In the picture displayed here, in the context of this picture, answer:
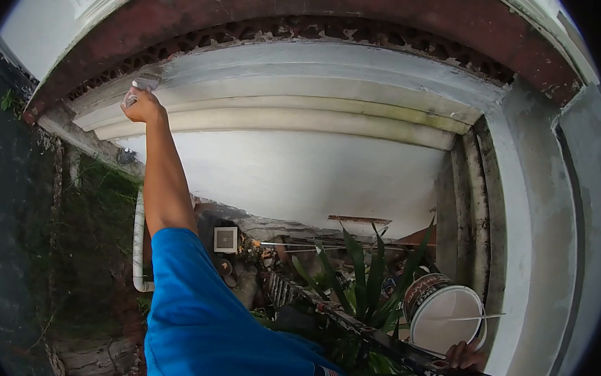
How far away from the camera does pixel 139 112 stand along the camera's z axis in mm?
333

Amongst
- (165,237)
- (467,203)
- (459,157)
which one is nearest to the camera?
(165,237)

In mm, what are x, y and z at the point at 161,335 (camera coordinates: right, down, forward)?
(-125, 133, 131)

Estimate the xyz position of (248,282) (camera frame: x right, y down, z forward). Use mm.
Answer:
(-696, 1281, 2693)

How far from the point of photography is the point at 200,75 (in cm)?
47.8

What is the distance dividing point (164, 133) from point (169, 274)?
10.98 inches

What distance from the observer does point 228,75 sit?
473 millimetres

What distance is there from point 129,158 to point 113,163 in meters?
0.121

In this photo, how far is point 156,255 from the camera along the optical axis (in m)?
0.231

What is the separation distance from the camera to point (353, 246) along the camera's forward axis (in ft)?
2.072

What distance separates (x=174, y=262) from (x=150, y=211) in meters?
0.121

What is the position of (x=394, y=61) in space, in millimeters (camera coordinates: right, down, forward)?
(218, -290, 402)

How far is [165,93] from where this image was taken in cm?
53.2

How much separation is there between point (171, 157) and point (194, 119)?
431 mm

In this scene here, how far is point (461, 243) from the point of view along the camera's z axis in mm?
516

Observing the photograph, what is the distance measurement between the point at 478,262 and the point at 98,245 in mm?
1835

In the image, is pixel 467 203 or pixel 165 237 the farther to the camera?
pixel 467 203

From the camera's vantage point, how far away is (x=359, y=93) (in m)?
0.479

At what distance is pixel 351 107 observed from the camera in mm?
538

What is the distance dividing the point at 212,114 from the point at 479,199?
2.776 ft

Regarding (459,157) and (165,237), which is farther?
(459,157)

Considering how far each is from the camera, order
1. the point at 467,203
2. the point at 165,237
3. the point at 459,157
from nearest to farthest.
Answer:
1. the point at 165,237
2. the point at 467,203
3. the point at 459,157
